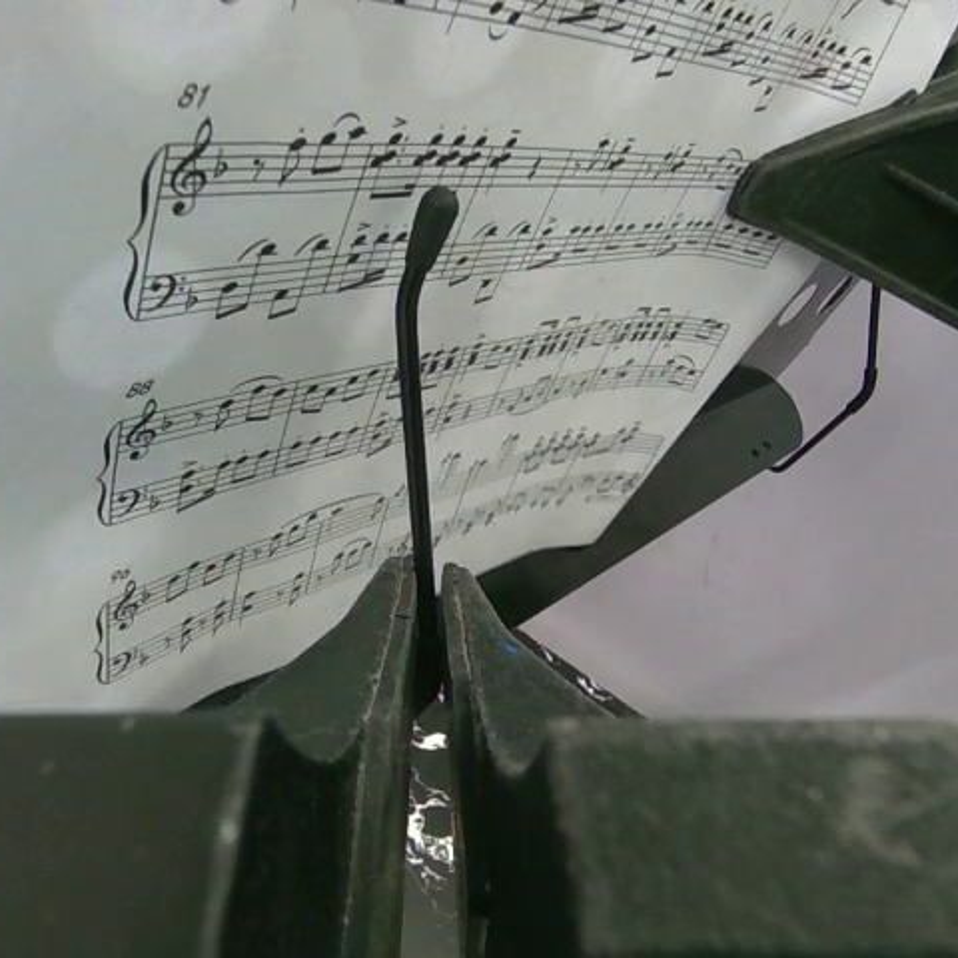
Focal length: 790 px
- Looking at the image, how far left or right of the fingertips is the page seen at <194, 178>? Tell me briefly.
- Best guess: 25 mm to the left.
